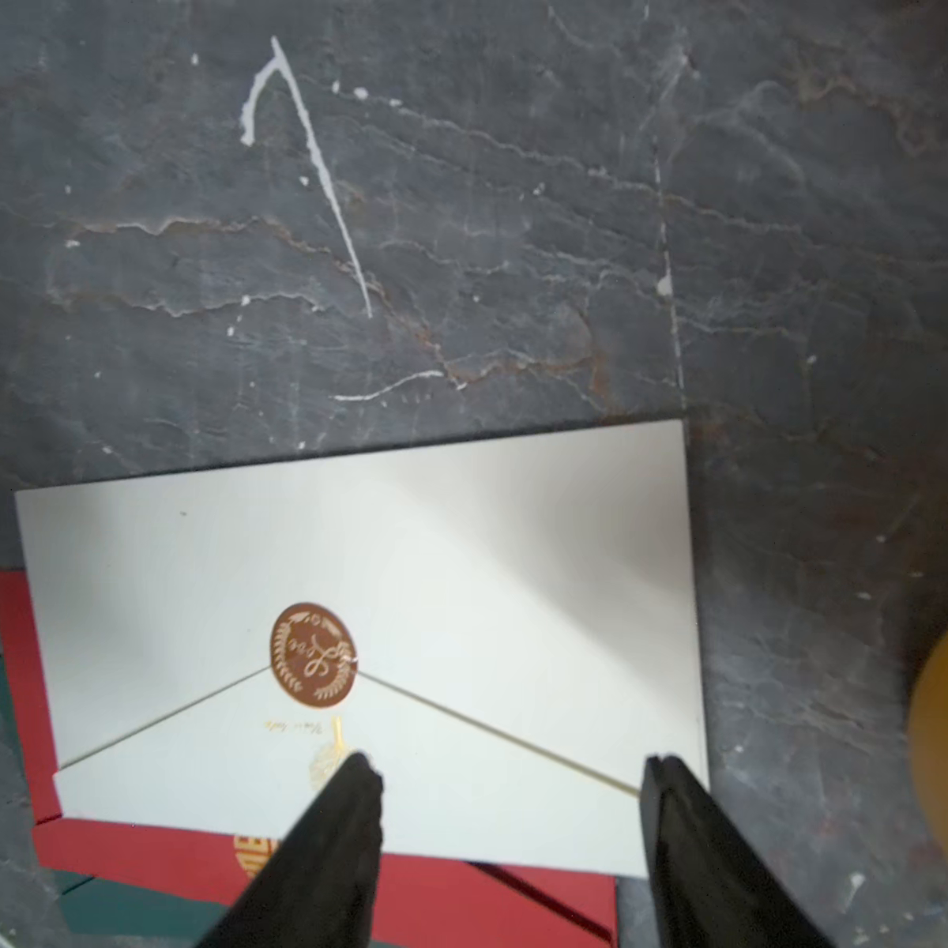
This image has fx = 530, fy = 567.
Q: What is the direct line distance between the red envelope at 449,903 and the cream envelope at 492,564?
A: Around 4.0 inches.
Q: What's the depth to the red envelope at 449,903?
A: Around 6.4 inches.
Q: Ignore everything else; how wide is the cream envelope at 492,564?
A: Around 4.5 inches.
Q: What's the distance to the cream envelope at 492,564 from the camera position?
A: Around 5.6 inches.
